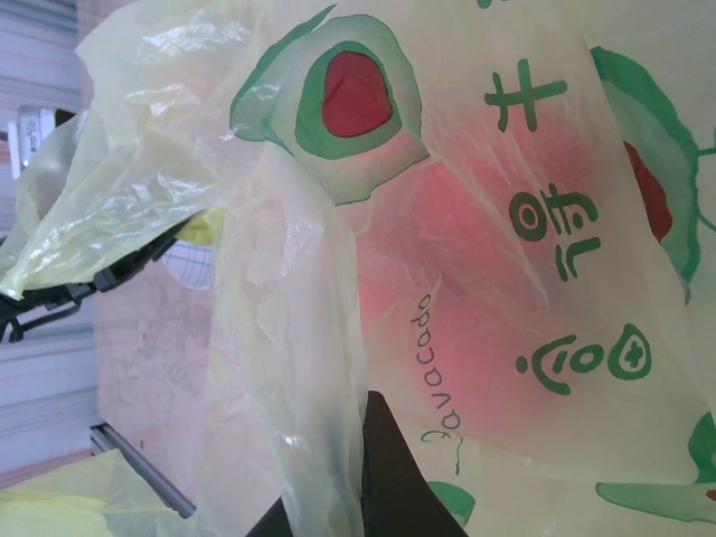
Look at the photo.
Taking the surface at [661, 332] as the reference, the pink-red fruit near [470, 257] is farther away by 0.041 meters.
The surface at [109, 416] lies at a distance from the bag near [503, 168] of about 0.723 meters.
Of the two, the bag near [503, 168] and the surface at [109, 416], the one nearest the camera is the bag near [503, 168].
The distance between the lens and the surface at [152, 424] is 0.543 meters.
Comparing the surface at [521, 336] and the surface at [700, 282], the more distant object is the surface at [521, 336].
